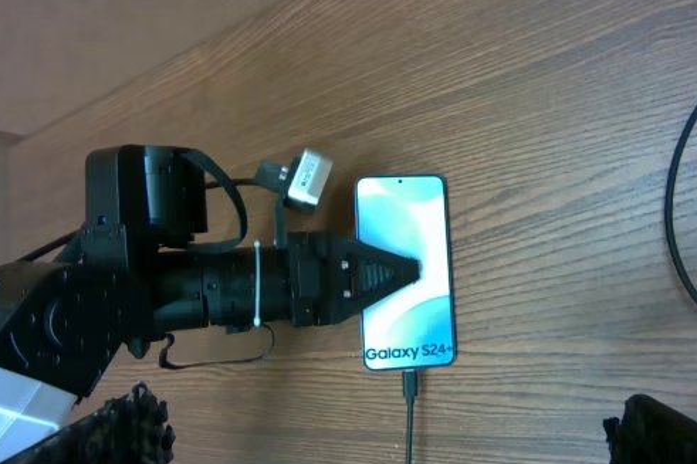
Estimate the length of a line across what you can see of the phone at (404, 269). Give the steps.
Actual size ≈ 16.1 cm
Endpoints: (399, 177), (410, 368)
Size in the image = √((410 - 399)² + (368 - 177)²) = 191 px
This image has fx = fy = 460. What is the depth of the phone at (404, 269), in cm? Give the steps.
Depth = focal length · actual size / size in the image = 460 · 16.1 / 191 = 38.8 cm
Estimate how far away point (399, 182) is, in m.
0.395
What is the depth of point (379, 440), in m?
0.412
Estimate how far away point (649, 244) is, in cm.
31.7
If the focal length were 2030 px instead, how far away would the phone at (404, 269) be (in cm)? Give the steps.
Depth = focal length · actual size / size in the image = 2030 · 16.1 / 191 = 171.1 cm
